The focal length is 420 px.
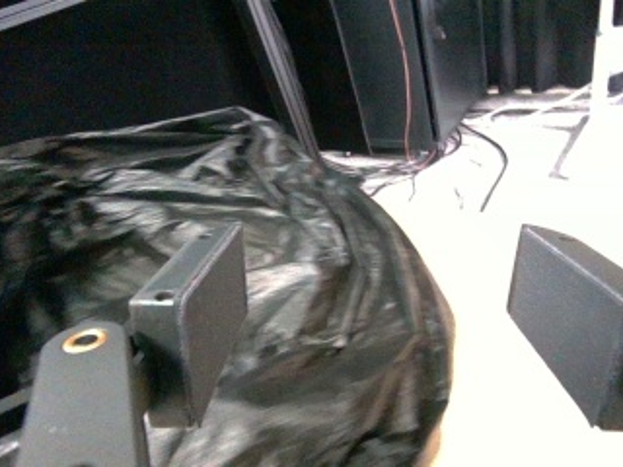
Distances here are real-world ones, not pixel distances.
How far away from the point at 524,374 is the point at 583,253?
1.186 feet

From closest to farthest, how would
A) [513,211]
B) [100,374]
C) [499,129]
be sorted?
[100,374], [513,211], [499,129]

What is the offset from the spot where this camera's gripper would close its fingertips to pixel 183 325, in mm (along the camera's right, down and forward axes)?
(-37, 7, -38)

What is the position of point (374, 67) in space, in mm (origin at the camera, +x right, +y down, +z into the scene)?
(242, -630, 1587)

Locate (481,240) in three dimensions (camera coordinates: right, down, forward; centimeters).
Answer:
(22.5, 0.9, 54.4)

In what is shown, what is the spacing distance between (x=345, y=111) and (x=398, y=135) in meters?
0.24

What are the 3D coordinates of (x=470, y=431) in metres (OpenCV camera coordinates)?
(0.141, 0.175, 0.364)

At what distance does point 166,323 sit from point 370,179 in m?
1.82

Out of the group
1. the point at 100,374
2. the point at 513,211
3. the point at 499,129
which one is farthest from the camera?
the point at 499,129

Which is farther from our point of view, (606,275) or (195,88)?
(195,88)

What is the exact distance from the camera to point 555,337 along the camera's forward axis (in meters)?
0.09

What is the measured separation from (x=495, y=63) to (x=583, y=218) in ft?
3.58

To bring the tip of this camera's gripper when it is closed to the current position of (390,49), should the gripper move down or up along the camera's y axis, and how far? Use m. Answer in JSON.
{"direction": "up", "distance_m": 0.676}

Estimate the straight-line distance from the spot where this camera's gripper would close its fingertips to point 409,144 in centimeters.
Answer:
174.9

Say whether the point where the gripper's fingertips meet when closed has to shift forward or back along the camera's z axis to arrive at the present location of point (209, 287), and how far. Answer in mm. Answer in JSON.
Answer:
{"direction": "back", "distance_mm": 26}

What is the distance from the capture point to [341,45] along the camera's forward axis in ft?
5.14

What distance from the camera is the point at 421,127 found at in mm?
1722

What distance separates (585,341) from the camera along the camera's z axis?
0.08m

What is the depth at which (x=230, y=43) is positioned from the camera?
155.9cm

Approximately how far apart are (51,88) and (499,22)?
1.84 meters

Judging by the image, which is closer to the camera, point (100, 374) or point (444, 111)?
point (100, 374)

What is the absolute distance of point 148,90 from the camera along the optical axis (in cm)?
135.4

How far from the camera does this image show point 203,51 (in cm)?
148.0

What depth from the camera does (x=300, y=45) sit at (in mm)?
1648

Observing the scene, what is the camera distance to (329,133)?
186.3cm

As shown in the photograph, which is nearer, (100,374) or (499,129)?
(100,374)

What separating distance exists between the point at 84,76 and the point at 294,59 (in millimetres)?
794
